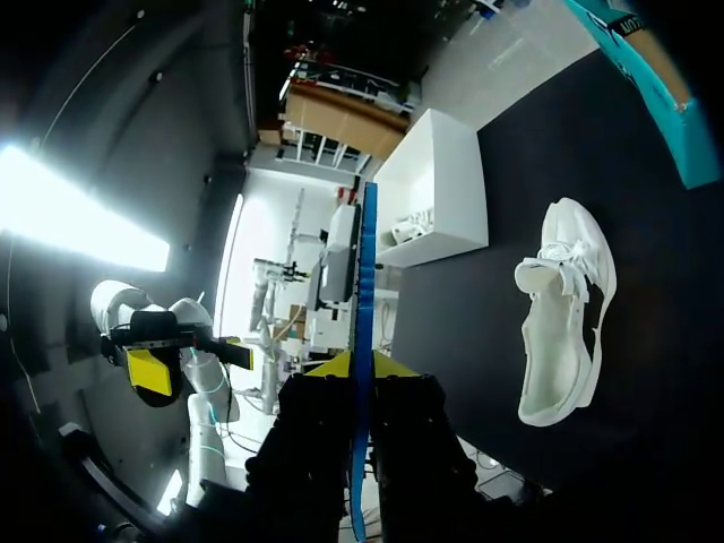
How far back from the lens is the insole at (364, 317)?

3.8in

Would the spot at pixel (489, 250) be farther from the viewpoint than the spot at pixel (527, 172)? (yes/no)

yes

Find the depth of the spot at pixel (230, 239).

170.1in

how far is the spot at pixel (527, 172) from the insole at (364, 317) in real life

17.0in

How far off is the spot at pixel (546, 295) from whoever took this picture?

8.2in

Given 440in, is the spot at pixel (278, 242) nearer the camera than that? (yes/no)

yes

